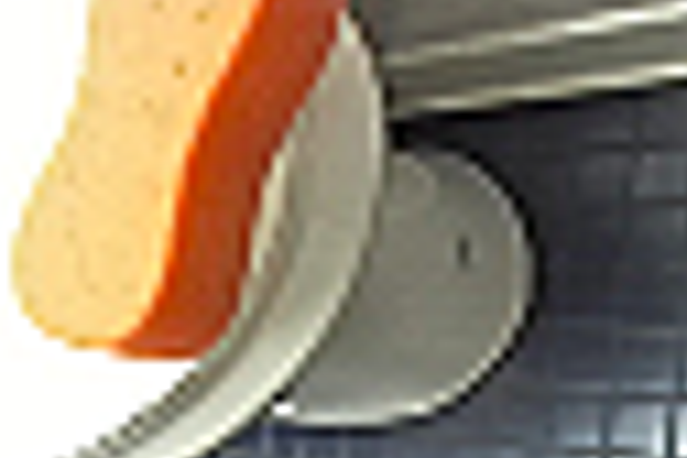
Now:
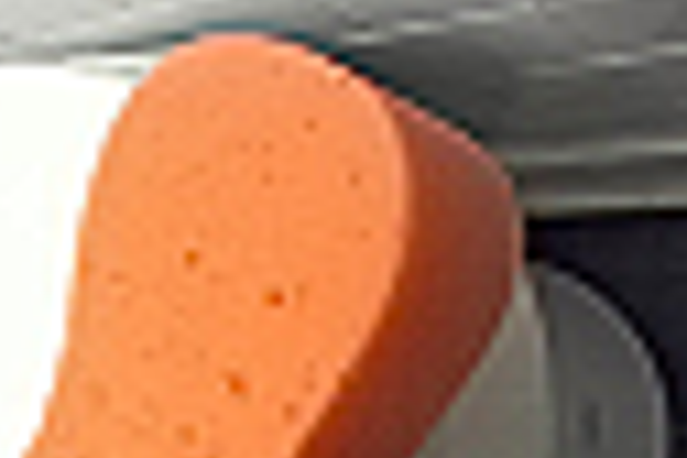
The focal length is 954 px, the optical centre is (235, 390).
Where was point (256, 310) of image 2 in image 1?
[188, 25]
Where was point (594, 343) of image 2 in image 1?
[471, 200]
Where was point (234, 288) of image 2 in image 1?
[177, 15]
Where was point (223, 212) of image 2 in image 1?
out of view
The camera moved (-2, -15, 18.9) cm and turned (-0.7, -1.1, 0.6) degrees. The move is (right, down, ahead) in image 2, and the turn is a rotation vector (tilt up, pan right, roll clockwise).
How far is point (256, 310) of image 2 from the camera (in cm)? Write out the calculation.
Same point in image 1: (188, 25)
Lens distortion: small
Without the rotation = (188, 25) rotated by (0.7, 1.1, -0.6) degrees = (202, 12)
Shift in y = 12 - 310 = -298 px
Pixels from centre = 12 - 390 = -378 px
Depth = (focal length * move down - pixels from centre * move ahead) / shift = (954 * (-15) - (-378) * 18.9) / (-298) = (-14310 - (-7144.2)) / (-298) = -7165.8 / (-298) = 24.0 cm
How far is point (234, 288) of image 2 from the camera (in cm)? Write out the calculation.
Same point in image 1: (177, 15)
Lens distortion: small
Without the rotation = (177, 15) rotated by (0.7, 1.1, -0.6) degrees = (191, 2)
Shift in y = 2 - 288 = -286 px
Pixels from centre = 2 - 390 = -388 px
Depth = (focal length * move down - pixels from centre * move ahead) / shift = (954 * (-15) - (-388) * 18.9) / (-286) = (-14310 - (-7333.2)) / (-286) = -6976.8 / (-286) = 24.4 cm
